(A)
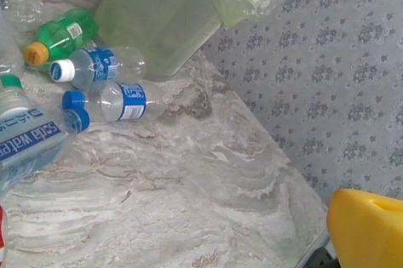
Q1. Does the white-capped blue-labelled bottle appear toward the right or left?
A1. left

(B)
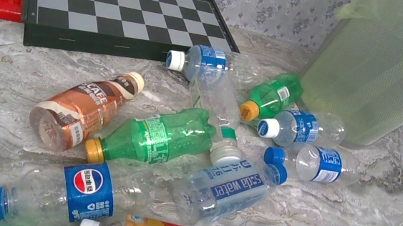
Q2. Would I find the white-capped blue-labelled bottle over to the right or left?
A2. right

